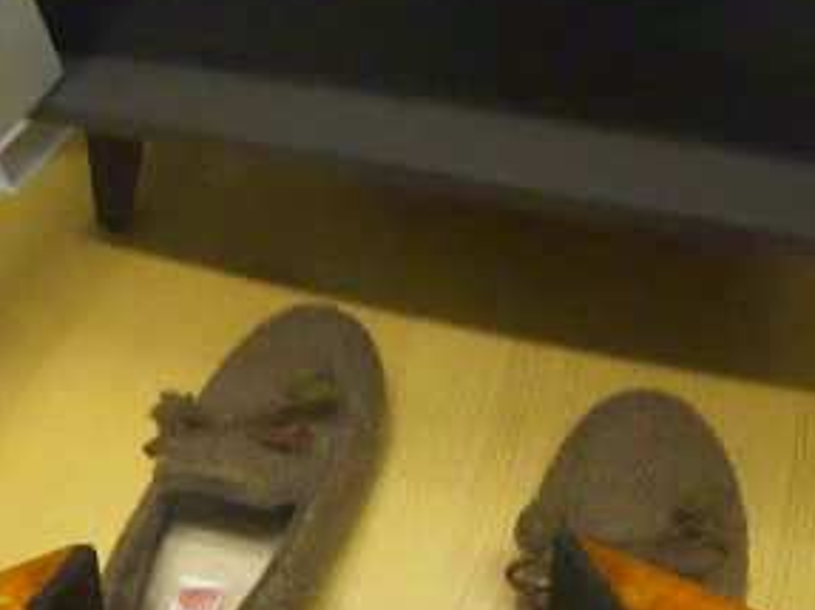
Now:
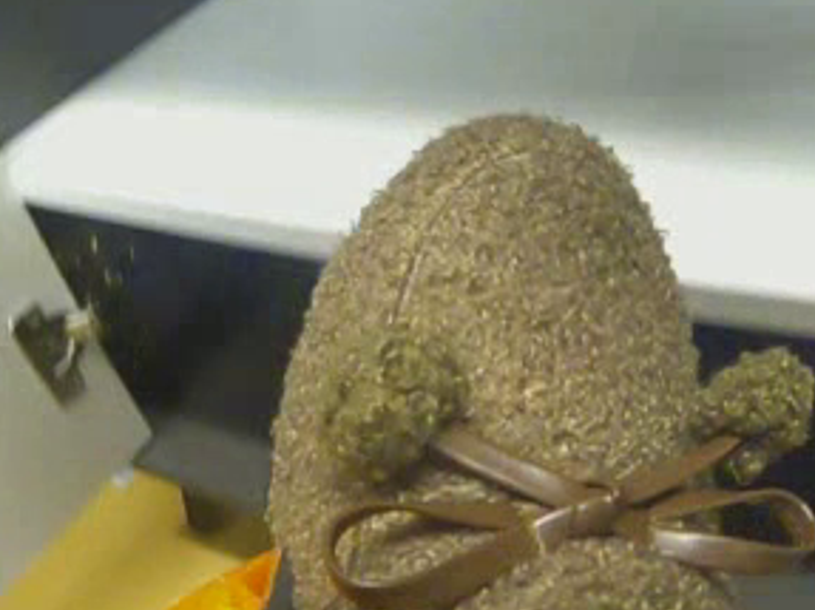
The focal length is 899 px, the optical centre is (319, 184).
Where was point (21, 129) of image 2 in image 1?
out of view
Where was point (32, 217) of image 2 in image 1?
out of view
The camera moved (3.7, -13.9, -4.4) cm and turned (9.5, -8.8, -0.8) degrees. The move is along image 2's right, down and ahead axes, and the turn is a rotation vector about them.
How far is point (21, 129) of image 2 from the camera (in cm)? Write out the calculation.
In image 1: out of view, so can't triangulate
Depth ≈ 39.5 cm
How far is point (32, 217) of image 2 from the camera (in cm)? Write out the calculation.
In image 1: out of view, so can't triangulate
Depth ≈ 40.0 cm
